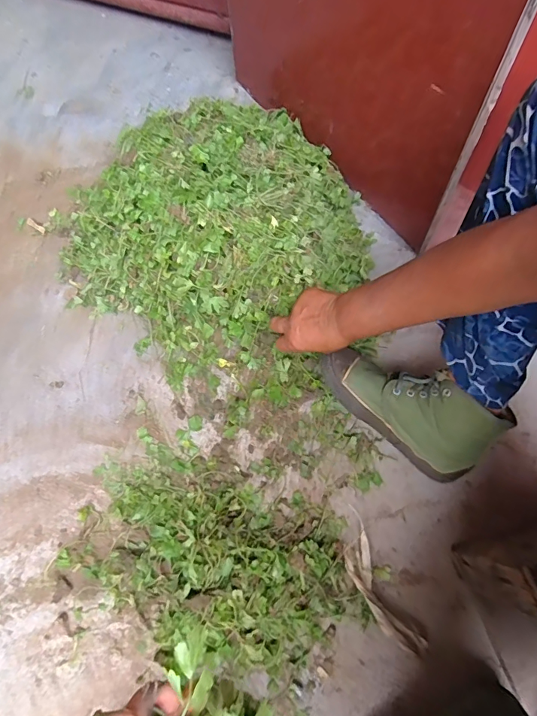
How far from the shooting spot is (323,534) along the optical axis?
1.802ft

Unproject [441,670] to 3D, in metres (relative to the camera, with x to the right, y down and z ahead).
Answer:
(0.213, 0.385, 0.516)

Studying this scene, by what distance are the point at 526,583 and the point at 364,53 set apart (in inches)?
31.94

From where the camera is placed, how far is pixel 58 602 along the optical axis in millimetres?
517

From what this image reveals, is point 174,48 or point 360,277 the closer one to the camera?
point 360,277

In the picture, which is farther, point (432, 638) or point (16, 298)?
point (16, 298)

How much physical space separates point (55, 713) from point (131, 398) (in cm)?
37.6

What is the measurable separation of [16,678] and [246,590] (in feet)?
0.94

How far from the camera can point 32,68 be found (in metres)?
0.88

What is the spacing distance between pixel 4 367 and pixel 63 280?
0.16 m

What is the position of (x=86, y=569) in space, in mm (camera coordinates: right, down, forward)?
(-230, 267, 528)

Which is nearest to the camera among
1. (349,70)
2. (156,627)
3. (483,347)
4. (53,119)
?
(483,347)

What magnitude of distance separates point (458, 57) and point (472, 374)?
0.54 m

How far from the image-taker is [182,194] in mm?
601

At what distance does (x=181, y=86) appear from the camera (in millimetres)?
855

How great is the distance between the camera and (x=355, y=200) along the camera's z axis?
28.53 inches

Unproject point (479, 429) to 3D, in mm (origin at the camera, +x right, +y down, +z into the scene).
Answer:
(252, 86, 500)

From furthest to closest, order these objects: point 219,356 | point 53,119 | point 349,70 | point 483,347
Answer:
point 53,119
point 349,70
point 219,356
point 483,347

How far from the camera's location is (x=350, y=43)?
0.76 m

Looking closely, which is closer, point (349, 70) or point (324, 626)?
point (324, 626)

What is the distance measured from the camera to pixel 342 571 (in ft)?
1.75

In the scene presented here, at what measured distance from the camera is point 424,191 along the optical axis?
2.314ft

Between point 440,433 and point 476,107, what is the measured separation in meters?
0.55
